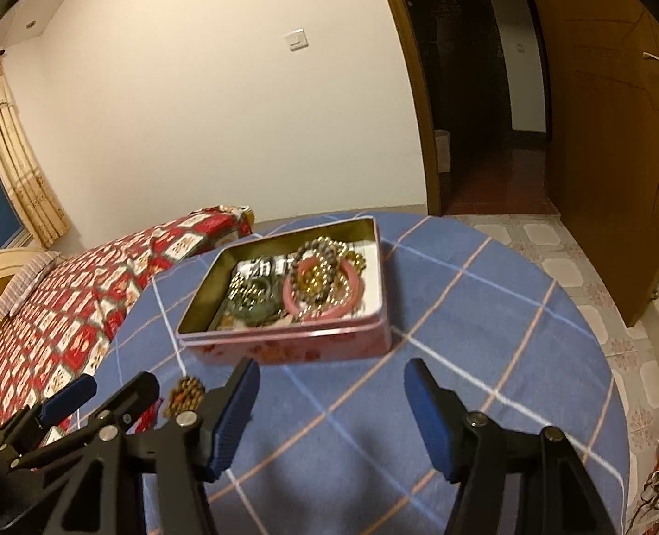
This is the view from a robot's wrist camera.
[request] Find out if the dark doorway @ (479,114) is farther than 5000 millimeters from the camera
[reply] No.
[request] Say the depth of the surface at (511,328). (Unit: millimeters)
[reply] Its depth is about 193 millimeters.
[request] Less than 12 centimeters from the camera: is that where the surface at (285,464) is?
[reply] No.
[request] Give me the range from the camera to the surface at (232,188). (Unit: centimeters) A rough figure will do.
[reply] 156 centimeters.
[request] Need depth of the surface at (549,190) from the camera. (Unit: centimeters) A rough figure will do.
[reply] 137 centimeters or so.
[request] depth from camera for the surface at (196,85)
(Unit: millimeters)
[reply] About 1166 millimeters from the camera.
